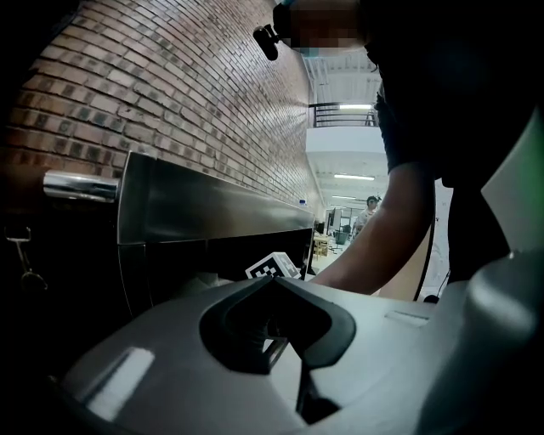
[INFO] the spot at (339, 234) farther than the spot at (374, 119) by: 2.9 m
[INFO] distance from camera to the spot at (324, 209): 5.4 m
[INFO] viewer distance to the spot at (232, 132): 0.7 m
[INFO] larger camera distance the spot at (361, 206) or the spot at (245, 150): the spot at (361, 206)
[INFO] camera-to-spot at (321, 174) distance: 3.8 m
